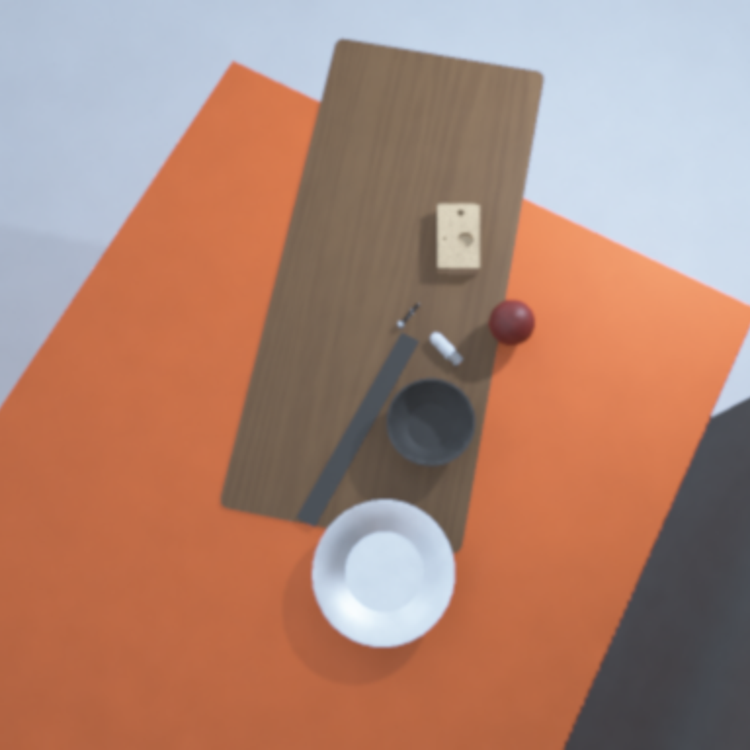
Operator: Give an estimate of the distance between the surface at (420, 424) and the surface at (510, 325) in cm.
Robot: 16 centimetres
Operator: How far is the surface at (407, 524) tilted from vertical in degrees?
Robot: 61°
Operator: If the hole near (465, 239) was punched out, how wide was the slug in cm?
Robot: 2 centimetres
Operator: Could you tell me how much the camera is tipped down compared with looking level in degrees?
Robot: 76°
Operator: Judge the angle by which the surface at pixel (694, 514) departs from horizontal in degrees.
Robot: 90°
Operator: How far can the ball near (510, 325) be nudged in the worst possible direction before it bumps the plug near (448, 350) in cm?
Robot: 5 centimetres
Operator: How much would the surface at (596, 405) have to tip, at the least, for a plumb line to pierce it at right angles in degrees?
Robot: 0°
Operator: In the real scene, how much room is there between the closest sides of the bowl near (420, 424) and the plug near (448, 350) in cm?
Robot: 3 centimetres
